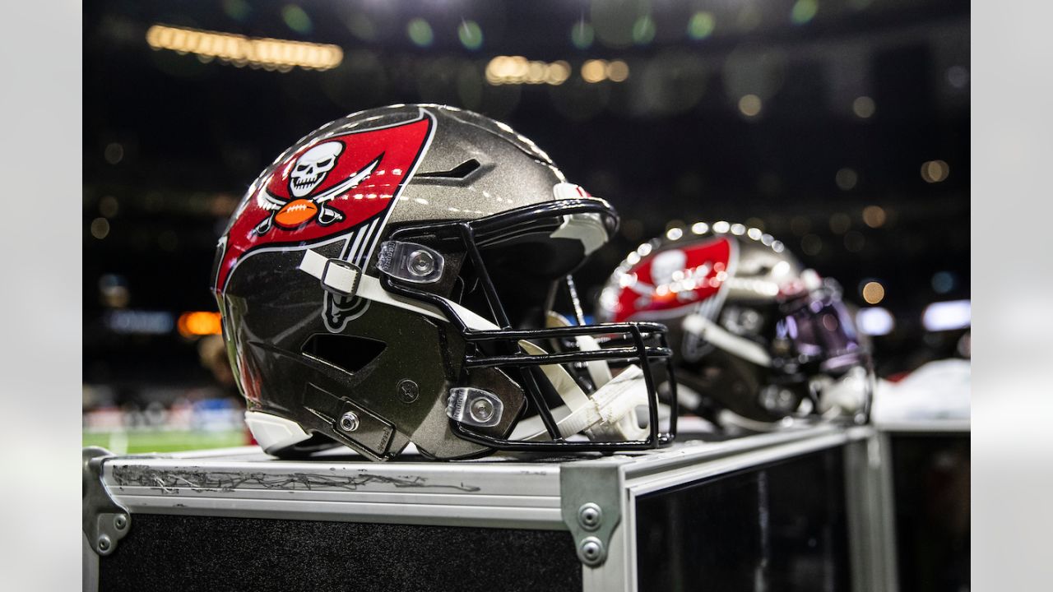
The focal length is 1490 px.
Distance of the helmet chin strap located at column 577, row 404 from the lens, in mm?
about 1134 millimeters

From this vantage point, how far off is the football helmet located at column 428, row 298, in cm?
about 110.3 centimeters

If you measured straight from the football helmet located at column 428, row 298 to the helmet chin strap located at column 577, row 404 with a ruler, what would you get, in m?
about 0.142 meters

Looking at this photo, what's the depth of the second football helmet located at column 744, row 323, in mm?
about 1655 millimeters

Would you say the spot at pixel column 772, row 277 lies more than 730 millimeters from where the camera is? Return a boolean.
true

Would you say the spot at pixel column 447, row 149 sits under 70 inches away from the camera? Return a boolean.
true

